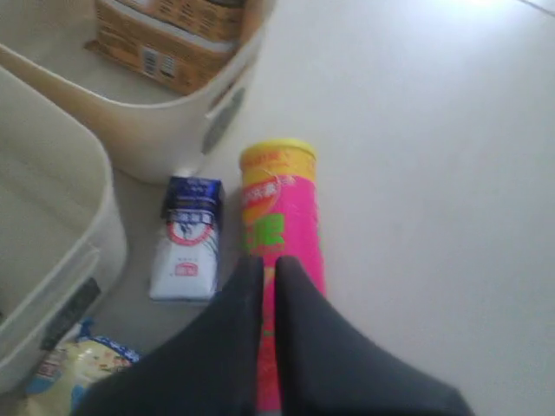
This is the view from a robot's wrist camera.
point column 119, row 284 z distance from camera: 35.1 cm
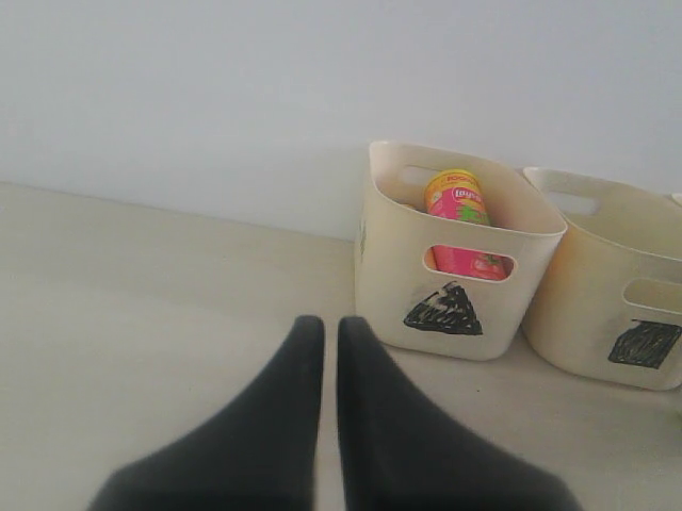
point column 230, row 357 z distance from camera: 43.2 cm
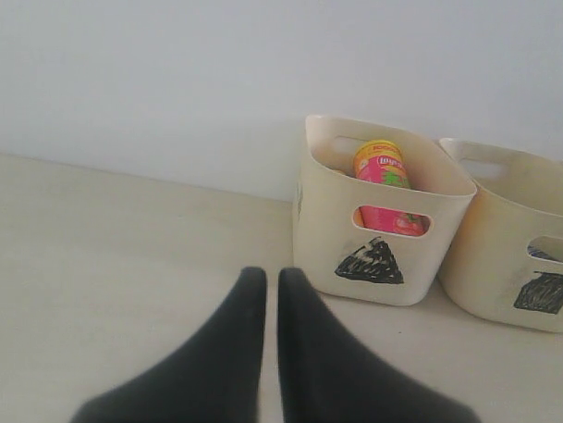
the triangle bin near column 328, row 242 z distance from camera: 45.9 cm
